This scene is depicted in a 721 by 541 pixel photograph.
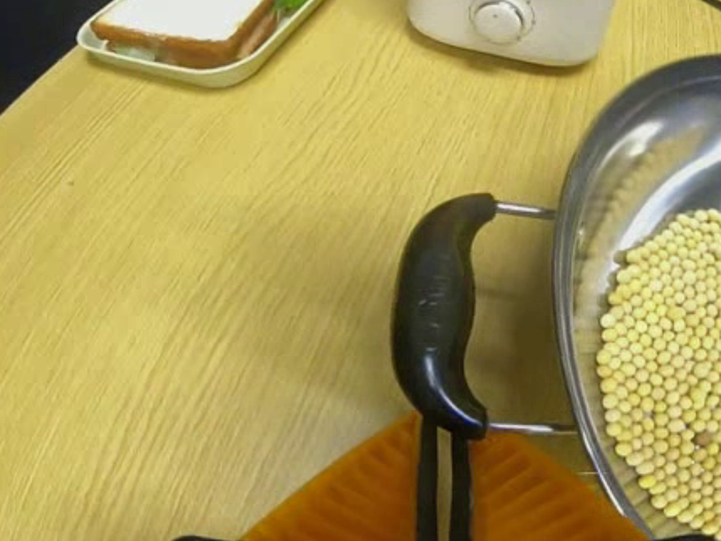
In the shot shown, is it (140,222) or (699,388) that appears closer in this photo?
(699,388)

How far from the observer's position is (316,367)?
0.633 ft

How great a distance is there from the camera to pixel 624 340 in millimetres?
189

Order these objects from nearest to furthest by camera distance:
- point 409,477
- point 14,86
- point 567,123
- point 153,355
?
point 409,477 < point 153,355 < point 567,123 < point 14,86

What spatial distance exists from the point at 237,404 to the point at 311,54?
0.212 m

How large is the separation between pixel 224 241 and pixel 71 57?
7.85 inches

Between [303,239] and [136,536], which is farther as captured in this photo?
[303,239]

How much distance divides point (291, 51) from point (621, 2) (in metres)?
0.246

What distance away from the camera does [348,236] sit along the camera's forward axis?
22.0 cm

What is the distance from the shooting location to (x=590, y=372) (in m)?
0.185

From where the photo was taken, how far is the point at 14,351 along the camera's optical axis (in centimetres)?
19.7

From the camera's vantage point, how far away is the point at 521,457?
12.0cm

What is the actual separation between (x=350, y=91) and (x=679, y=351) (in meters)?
0.210

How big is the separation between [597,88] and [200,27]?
0.221m

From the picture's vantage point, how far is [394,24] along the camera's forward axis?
29.1cm

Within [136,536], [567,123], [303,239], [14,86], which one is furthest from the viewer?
[14,86]

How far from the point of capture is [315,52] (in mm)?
280

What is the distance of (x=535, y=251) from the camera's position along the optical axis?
21.3cm

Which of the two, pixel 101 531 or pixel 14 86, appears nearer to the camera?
pixel 101 531

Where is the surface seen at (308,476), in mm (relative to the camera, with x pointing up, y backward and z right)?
(-80, -173, -20)

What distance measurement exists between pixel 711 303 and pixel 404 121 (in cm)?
17.2

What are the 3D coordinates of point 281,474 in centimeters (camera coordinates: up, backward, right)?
(-8.0, -17.3, -3.0)

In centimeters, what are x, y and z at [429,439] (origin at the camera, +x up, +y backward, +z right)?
(-4.9, -13.1, 1.6)
